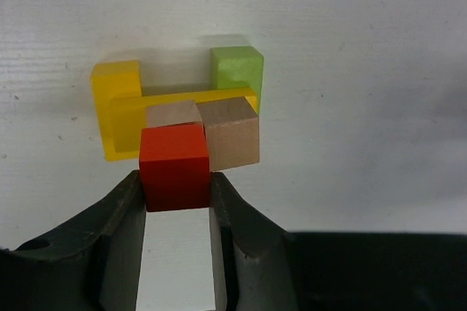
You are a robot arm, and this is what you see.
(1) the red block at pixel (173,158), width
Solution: That'd be about 1.0 in.
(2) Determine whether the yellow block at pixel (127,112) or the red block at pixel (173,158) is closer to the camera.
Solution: It's the red block.
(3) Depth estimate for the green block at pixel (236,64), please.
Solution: Close to 7.2 in.
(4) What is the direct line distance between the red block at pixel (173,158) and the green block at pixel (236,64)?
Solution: My estimate is 3.1 in.
